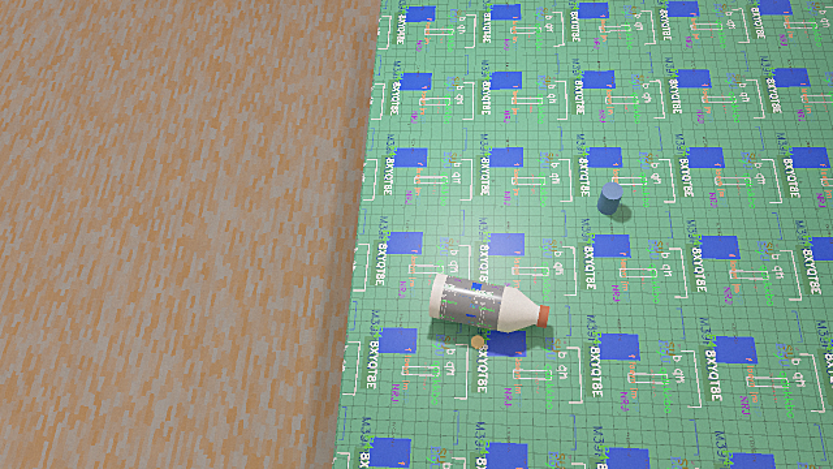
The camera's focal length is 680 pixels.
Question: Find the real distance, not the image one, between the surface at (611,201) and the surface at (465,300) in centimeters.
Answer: 26.4

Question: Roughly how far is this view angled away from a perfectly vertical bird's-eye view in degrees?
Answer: 27

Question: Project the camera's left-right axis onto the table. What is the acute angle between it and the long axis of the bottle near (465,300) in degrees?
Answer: 14

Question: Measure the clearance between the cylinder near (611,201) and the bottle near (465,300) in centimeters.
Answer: 18.3

